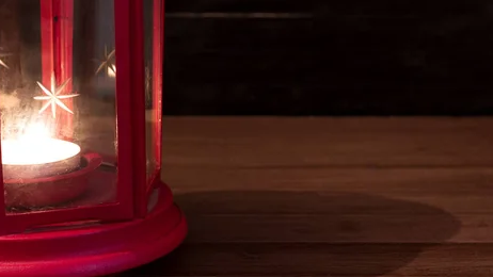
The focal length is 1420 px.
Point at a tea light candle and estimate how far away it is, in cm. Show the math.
Pixel: (38, 156)
Edge pixels: (2, 157), (79, 155)
Size in pixels = √((79 - 2)² + (157 - 155)²) = 77 px
Real size ≈ 3.7 cm
Distance = focal length · real size / size in pixels = 1420 · 3.7 / 77 = 68.2 cm
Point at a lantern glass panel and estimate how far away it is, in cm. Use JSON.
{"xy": [57, 91], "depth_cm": 67.2}
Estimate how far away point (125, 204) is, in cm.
67.2
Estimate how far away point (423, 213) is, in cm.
79.9
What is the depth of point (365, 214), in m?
0.796
